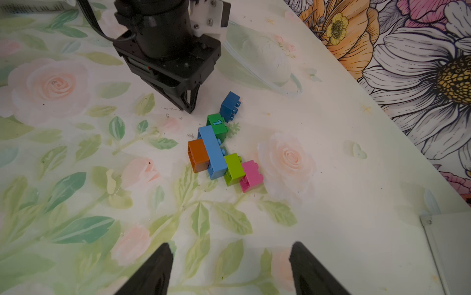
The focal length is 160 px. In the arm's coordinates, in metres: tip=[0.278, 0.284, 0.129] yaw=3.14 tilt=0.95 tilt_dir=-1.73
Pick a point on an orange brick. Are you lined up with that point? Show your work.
Orange brick: at (197, 155)
Going straight down, the gripper lands at: (210, 245)
Gap right in the image: about -0.026 m
Gap up in the image: about 0.094 m
Image right, in the arm's axes = (cos(yaw), sin(yaw)) = (cos(3.14), sin(3.14)) = (-1.000, 0.002)
Image up, in the arm's axes = (-sin(yaw), cos(yaw)) = (-0.002, -1.000)
Move = gap right * image right + gap up * image up = -0.026 * (-1.000, 0.002) + 0.094 * (-0.002, -1.000) = (0.026, -0.094) m
Goal = tip + move = (0.278, 0.284) + (0.026, -0.094) = (0.304, 0.190) m
Length of the move = sqrt(0.026^2 + (-0.094)^2) = 0.098 m
Lined up (within 0.02 m)? 0.098 >= 0.02, so no
